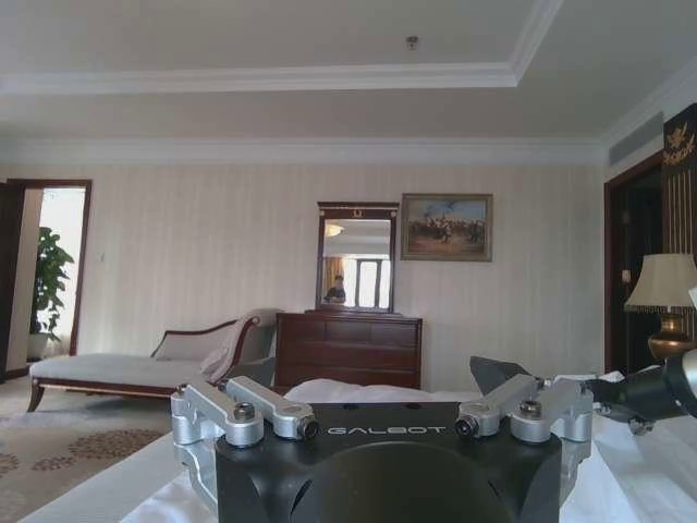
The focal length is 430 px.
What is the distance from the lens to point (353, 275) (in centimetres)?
390.4

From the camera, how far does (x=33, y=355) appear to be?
479.1cm

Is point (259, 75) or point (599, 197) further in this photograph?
point (599, 197)

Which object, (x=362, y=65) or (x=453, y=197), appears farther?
(x=453, y=197)

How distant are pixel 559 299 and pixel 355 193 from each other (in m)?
2.034

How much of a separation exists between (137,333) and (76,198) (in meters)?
1.647

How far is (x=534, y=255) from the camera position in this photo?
12.407 feet

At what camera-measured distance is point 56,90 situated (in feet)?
10.782

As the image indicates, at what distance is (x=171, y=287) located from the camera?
4106 mm

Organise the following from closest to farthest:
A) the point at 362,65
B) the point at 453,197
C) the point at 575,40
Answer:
the point at 575,40 < the point at 362,65 < the point at 453,197

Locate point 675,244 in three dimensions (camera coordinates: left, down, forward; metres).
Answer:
(-2.074, -0.141, 2.713)

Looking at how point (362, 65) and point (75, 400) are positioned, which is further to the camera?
point (75, 400)

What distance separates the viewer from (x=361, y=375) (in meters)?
3.381

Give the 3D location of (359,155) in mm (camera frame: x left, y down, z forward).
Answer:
(-91, -1046, 4033)

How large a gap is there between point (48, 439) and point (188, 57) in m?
2.723

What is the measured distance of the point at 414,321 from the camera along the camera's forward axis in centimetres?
338.0

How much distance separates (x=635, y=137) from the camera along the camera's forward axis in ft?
10.750

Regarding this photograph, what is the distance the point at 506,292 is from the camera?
3778 mm

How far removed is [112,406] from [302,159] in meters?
2.753

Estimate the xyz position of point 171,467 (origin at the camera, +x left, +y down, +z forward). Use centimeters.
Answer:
(53.8, 60.5, 128.3)

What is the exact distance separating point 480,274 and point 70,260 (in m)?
4.244

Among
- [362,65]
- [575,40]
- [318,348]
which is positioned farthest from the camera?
[318,348]

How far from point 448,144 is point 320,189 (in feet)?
4.088
